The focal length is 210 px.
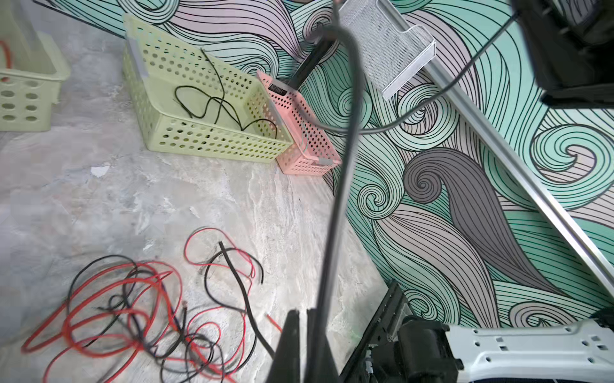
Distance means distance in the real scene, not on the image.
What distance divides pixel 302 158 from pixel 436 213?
41.2cm

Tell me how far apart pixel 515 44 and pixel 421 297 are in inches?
25.47

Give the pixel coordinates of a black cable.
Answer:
[336, 205]

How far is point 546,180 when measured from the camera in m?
0.488

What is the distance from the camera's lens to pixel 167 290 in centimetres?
25.9

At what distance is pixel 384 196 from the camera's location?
2.257 feet

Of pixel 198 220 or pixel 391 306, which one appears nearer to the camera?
pixel 198 220

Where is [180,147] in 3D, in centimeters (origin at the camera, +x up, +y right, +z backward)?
(7.8, -20.4, -36.0)

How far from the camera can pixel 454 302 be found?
605 millimetres

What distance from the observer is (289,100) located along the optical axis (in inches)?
29.64

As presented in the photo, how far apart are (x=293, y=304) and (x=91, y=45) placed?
0.546 meters

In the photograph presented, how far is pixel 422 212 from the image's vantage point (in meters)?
0.632

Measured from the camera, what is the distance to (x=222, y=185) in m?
0.405

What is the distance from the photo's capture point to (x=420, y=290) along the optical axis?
0.651m

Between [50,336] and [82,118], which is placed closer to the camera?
[50,336]

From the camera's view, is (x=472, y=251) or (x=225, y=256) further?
(x=472, y=251)

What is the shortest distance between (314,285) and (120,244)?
1.037ft

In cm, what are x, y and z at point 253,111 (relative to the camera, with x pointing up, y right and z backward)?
(21.7, -13.3, -58.2)
